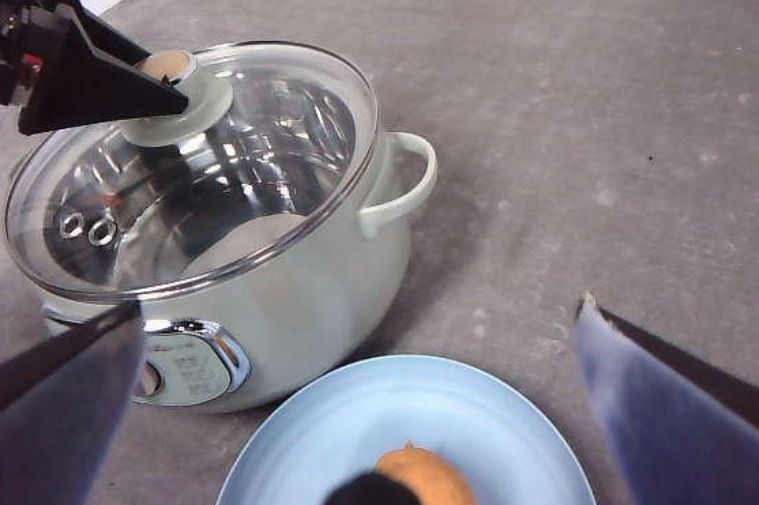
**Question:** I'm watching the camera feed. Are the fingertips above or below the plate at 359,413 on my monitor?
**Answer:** above

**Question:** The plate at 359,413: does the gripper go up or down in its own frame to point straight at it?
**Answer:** down

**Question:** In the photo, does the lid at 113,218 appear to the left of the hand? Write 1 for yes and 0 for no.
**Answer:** 1

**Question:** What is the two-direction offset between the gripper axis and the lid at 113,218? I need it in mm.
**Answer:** 175 millimetres left, 100 millimetres down

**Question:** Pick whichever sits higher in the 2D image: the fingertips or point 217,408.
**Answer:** the fingertips

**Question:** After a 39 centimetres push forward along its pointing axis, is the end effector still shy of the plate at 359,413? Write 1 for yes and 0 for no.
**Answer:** 0

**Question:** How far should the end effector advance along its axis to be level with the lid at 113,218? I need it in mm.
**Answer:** 286 millimetres

